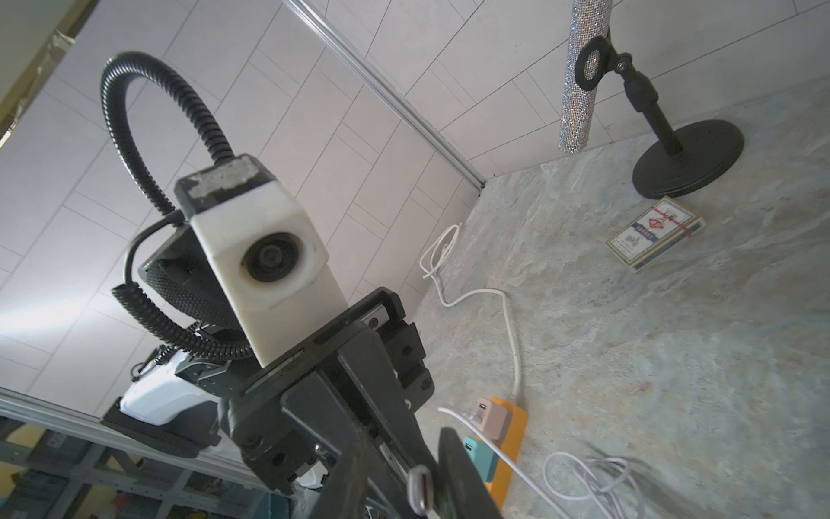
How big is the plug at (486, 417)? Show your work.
Physical size ≈ 5.1 cm
Edges: (473, 411), (508, 429)
Size in pixels = √((508 - 473)² + (429 - 411)²) = 39 px
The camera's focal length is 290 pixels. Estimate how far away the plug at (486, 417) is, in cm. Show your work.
Depth = focal length · physical size / size in pixels = 290 · 5.1 / 39 = 37.9 cm
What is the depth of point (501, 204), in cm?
75.1
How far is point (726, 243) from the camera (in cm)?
33.0
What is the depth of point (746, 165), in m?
0.353
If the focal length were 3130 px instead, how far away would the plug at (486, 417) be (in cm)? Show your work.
Depth = focal length · physical size / size in pixels = 3130 · 5.1 / 39 = 409.3 cm
